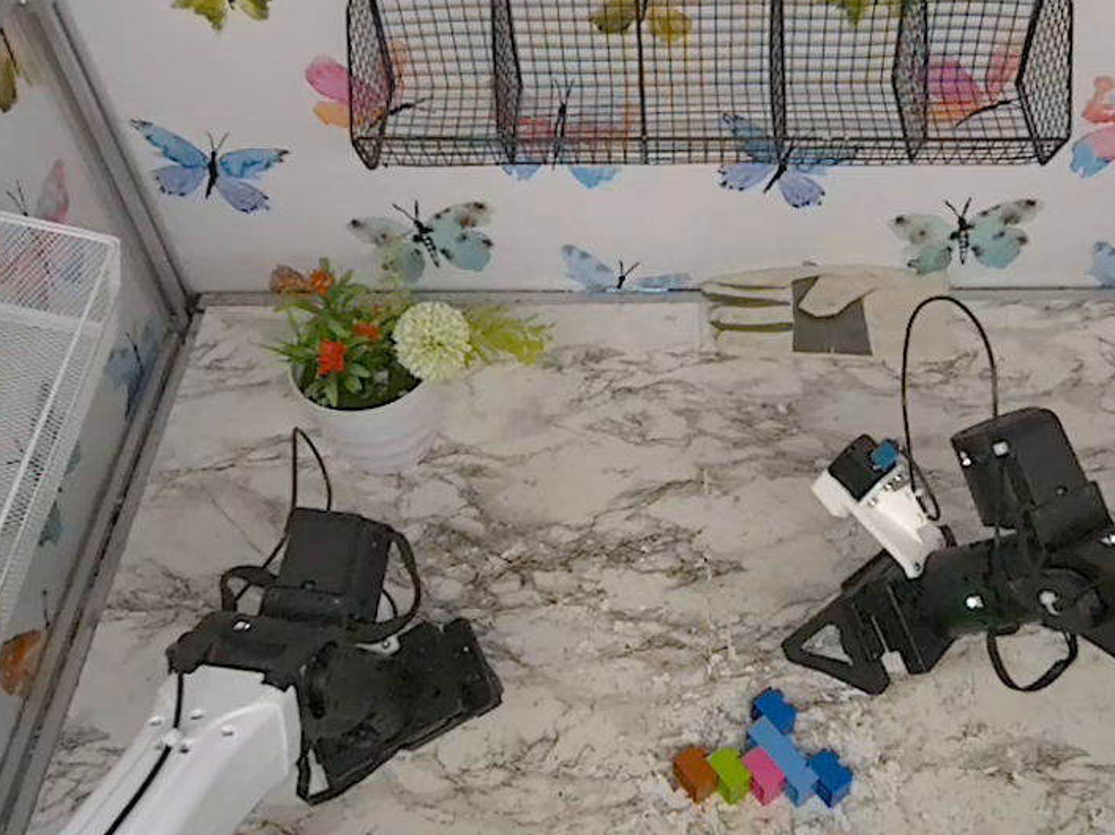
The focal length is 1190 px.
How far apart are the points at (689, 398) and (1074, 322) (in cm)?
40.7
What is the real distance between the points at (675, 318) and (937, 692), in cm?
47.2
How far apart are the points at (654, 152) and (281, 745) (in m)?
0.572
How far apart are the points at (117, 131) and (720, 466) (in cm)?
64.0
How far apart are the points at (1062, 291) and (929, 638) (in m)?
0.624
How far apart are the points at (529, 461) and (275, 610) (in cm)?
44.4
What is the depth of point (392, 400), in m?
1.010
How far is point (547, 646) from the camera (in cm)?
98.3
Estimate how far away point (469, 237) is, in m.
1.224
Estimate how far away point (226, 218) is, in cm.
119.5
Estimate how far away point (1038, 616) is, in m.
0.668
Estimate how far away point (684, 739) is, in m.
0.931
